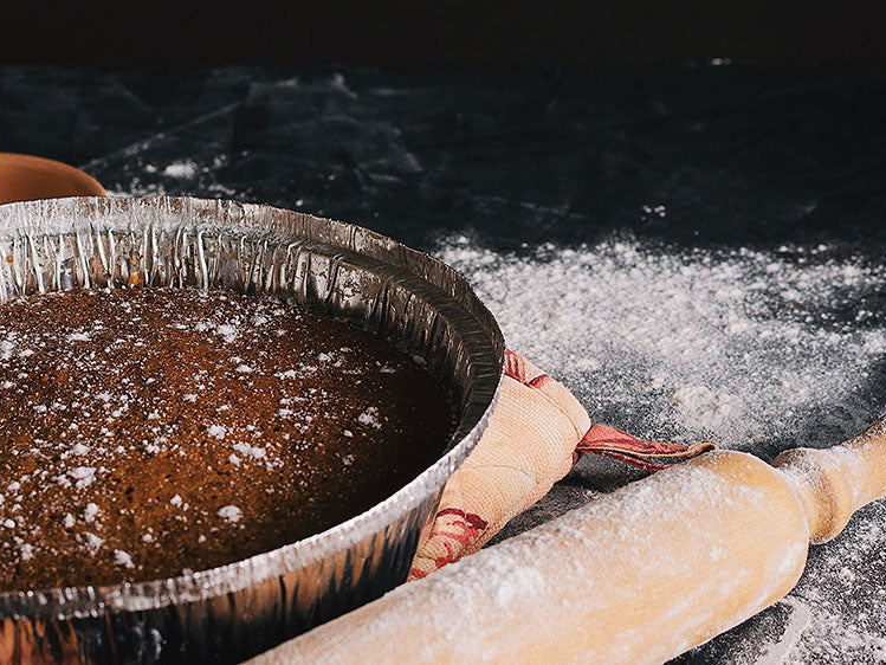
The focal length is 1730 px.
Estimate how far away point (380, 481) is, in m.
0.524
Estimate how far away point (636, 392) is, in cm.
67.5
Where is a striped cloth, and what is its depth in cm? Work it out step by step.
Pixel: (525, 462)
Edges: (409, 575), (707, 443)
Size in the image = √((707 − 409)² + (575 − 443)²) = 326 px
Real size ≈ 11.3 cm
Distance = focal length × real size / size in the image = 1730 × 11.3 / 326 = 60.0 cm
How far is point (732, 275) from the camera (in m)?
0.760
